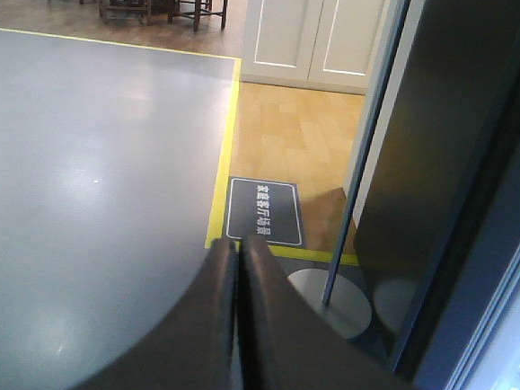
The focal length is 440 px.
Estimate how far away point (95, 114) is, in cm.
243.8
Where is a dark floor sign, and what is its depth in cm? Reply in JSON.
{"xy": [262, 208], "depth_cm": 178.3}
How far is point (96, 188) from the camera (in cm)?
179.4
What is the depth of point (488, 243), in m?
0.427
